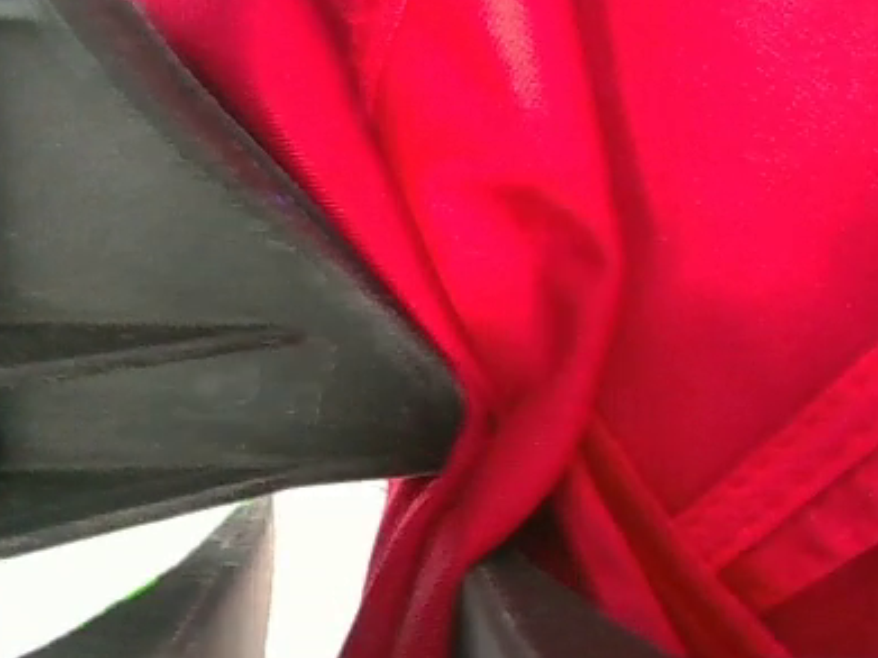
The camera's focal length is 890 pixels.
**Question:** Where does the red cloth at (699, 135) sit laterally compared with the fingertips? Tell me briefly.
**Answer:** About 1.6 inches to the right, I think.

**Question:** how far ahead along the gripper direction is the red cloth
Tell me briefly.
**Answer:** Looks like 0.4 inches.

